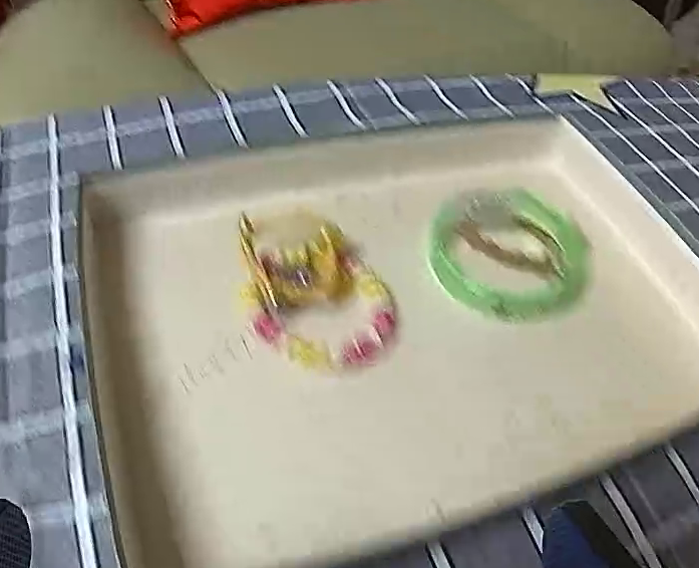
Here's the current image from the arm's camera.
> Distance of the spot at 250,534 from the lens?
The scene depth at the spot at 250,534 is 196 millimeters.
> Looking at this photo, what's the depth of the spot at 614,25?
The distance between the camera and the spot at 614,25 comes out to 803 millimeters.
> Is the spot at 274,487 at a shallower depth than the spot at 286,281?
Yes.
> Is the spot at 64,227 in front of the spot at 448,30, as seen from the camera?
Yes.
